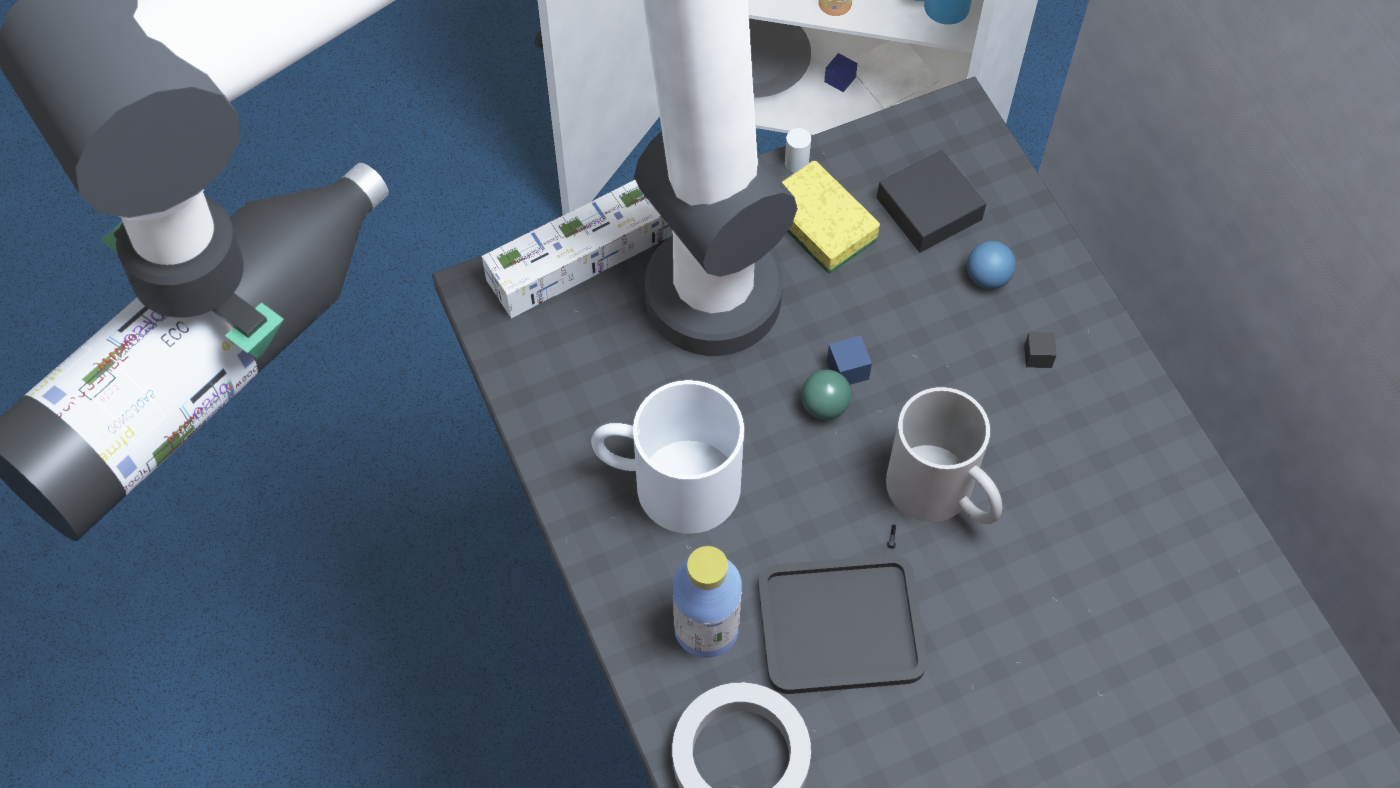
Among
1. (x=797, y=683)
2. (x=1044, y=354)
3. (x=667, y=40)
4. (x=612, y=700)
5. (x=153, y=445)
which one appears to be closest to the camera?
(x=153, y=445)

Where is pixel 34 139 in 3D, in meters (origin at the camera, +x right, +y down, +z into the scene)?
(-1.045, -0.400, 2.763)

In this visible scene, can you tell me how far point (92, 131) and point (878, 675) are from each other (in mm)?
762

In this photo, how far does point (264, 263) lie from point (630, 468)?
1.380 ft

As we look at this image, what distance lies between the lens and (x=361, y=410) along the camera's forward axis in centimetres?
253.9

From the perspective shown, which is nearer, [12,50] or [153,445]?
[12,50]

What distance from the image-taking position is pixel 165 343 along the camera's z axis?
1102 mm

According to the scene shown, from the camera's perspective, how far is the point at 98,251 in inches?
104.95

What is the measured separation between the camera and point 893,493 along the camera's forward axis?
1.465 metres

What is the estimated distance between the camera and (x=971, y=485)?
143.7 cm

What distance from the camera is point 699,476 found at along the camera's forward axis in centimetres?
137.0

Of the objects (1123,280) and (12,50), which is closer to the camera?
(12,50)

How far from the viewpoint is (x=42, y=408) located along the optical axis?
3.524ft

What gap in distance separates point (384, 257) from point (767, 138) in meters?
0.624

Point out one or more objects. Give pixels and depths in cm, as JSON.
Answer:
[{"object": "box", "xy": [931, 201], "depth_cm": 158.7}, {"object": "cube", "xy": [1040, 350], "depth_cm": 152.0}]

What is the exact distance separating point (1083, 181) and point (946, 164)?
0.289m

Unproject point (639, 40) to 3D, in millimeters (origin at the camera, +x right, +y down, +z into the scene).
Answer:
(-88, -514, 2560)

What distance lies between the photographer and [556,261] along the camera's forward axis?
153.9 centimetres
